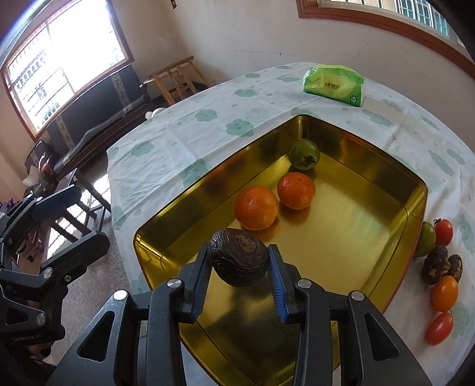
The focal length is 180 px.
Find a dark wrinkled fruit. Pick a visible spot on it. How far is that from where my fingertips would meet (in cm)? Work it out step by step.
Where the fingertips would meet: pixel (239, 251), depth ≈ 12.9 cm
Dark wrinkled fruit: pixel (238, 255), depth ≈ 10.2 cm
Ahead = object depth − fingertip depth = 10.2 − 12.9 = -2.7 cm
Right of the fingertips ≈ -0.1 cm
Down from the fingertips ≈ -0.6 cm
Distance = √(ahead² + right² + down²) = √((-2.7)² + (-0.1)² + (-0.6)²) = 2.8 cm
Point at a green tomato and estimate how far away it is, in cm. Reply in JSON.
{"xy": [304, 153], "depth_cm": 18.4}
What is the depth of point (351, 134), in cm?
16.0
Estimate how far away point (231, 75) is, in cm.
140.4
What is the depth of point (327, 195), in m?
0.18
